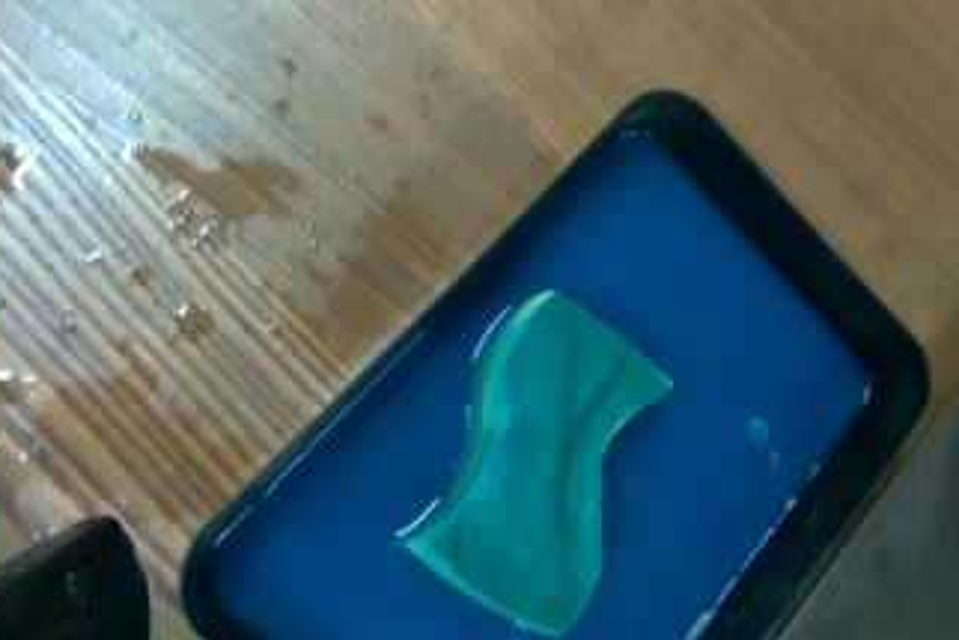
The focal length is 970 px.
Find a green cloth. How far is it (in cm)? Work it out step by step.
Location: (570, 379)
Edges: (480, 601), (603, 323)
Span in pixels = sqrt((603 - 480)^2 + (601 - 323)^2) = 304 px
Actual span ≈ 11.9 cm
Distance from the camera = focal length * actual span / span in pixels = 970 * 11.9 / 304 = 38.0 cm
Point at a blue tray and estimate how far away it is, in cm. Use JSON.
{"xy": [662, 236], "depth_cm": 43.2}
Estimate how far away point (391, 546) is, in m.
0.37
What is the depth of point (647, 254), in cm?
42.8
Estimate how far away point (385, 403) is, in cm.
37.6
